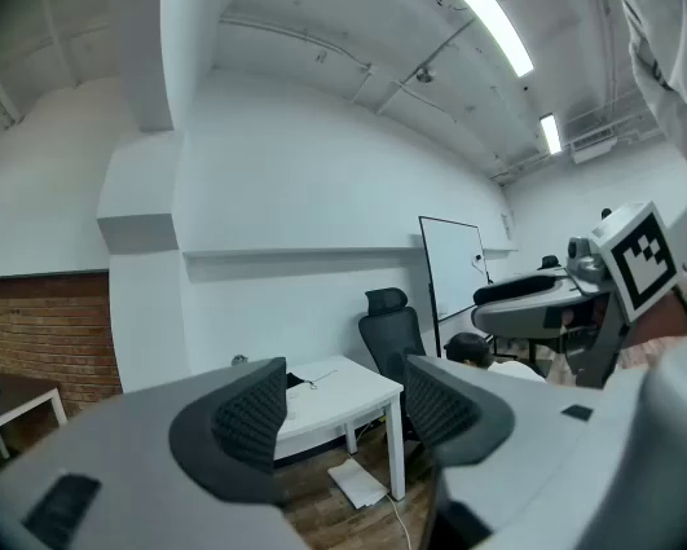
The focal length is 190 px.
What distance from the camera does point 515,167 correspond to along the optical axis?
2.737m

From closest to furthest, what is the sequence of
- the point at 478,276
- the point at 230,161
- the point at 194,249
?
the point at 194,249 < the point at 230,161 < the point at 478,276

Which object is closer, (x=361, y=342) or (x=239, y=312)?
(x=239, y=312)

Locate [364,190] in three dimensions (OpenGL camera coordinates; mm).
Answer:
(162, 664, -1452)

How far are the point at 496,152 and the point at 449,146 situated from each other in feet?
3.071

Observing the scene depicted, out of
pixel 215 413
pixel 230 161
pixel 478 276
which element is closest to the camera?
pixel 215 413

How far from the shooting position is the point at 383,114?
1.791 metres

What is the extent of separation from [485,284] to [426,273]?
81.9 cm

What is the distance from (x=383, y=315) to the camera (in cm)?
127.8

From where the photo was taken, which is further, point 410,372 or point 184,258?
point 184,258

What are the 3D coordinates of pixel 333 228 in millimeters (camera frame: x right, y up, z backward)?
(-69, 309, -1268)

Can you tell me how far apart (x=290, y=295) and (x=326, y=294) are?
253 mm

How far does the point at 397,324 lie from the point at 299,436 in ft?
3.032

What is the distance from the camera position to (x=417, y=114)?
1.797m

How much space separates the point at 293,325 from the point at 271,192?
2.772 ft

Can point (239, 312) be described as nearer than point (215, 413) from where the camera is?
No

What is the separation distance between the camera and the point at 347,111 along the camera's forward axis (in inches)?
59.78

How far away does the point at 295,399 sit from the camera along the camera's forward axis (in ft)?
2.325

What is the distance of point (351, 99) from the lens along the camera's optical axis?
154.2 centimetres

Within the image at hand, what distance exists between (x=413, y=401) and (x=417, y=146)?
2617 millimetres

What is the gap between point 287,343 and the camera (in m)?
1.185

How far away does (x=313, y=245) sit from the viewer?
1188 millimetres

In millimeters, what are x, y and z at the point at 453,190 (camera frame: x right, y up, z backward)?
(1440, 1090, -2215)
